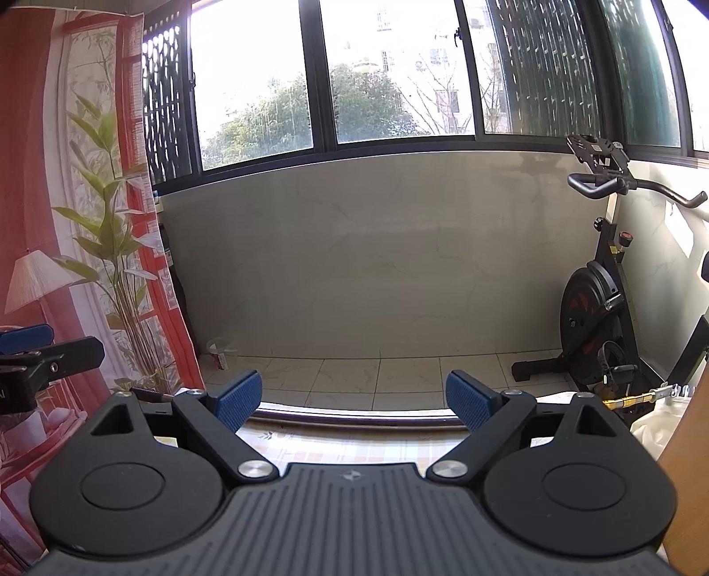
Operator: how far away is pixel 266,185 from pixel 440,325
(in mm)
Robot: approx. 1058mm
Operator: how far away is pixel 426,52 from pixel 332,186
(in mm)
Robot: approx. 819mm
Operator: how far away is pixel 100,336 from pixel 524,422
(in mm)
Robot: approx. 1062mm
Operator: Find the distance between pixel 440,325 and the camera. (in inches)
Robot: approx. 61.1in
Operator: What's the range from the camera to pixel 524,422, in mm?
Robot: approx. 72mm
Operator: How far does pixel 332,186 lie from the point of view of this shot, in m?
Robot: approx. 1.408m
